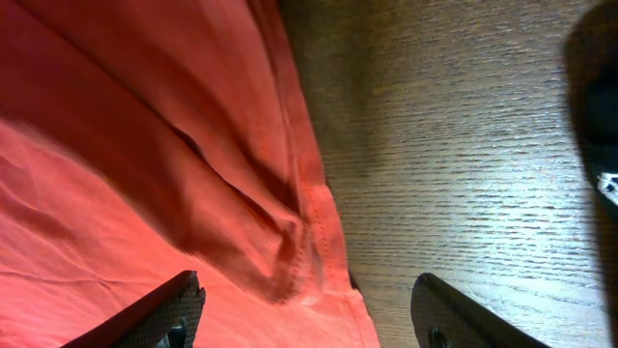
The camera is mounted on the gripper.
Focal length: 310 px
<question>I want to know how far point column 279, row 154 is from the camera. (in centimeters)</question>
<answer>12.2 centimeters</answer>
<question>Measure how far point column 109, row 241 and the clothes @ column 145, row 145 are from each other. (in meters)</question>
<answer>0.083 meters</answer>
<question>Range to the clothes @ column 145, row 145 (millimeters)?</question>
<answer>131 millimeters</answer>
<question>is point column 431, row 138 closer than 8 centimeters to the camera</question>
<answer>No</answer>
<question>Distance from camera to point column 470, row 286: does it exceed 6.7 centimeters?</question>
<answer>Yes</answer>
